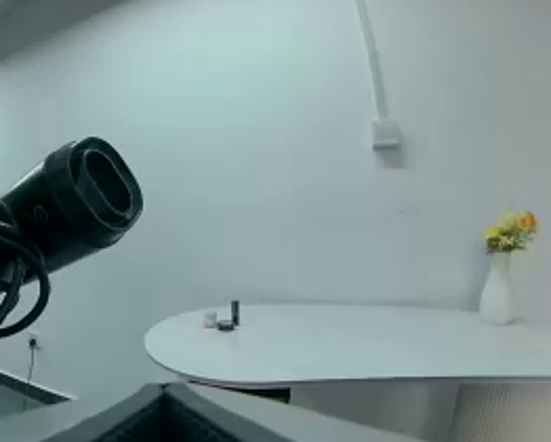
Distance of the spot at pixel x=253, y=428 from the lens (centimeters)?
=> Around 8 cm.
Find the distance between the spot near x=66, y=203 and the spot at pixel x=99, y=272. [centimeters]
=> Around 131 cm.
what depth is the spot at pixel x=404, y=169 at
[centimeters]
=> Around 108 cm.
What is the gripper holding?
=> Nothing that can be seen.
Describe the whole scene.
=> A rounded white tabletop stands against a pale wall, with a few small items near its left end and a vase of flowers on the right. A black cylindrical device with cables juts in from the left, and a dark angular object sits at the bottom edge. A cable channel runs down the wall to a small white box.
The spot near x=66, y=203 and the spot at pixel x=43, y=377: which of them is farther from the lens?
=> The spot at pixel x=43, y=377.
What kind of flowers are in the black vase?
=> The vase is white; its flowers are yellow and orange.
